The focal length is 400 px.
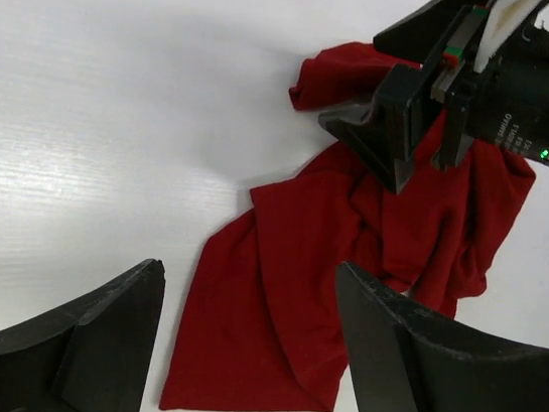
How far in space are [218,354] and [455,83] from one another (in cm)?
23.6

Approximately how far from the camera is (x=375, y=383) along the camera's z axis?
9.5 centimetres

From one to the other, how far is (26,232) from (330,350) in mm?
243

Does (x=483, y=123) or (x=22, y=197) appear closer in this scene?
(x=483, y=123)

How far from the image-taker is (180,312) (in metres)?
0.28

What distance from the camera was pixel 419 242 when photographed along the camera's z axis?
12.76 inches

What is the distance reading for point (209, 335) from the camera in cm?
28.7

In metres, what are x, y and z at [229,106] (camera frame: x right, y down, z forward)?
(-0.035, -0.076, 0.305)

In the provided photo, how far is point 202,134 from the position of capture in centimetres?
29.6

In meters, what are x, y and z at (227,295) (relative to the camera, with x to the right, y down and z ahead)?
(-0.036, 0.068, 0.294)

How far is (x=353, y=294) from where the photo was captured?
11.8cm

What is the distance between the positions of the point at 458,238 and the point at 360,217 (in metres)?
0.08

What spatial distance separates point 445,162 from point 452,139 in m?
0.03

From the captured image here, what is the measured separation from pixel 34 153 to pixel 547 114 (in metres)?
0.28

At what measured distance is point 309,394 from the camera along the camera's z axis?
0.33m

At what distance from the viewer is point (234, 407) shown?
0.976 feet

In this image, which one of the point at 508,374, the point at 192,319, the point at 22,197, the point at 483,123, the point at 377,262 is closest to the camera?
the point at 508,374

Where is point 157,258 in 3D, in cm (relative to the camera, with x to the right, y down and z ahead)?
(-8.4, 3.8, 27.9)

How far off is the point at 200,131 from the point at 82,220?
104mm

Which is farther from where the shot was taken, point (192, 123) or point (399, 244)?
point (399, 244)

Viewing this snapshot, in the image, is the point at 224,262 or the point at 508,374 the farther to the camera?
the point at 224,262

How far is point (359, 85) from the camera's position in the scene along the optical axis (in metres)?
0.31

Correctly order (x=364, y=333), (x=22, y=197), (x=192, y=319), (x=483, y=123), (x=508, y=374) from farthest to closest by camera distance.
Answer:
(x=192, y=319) → (x=22, y=197) → (x=483, y=123) → (x=364, y=333) → (x=508, y=374)
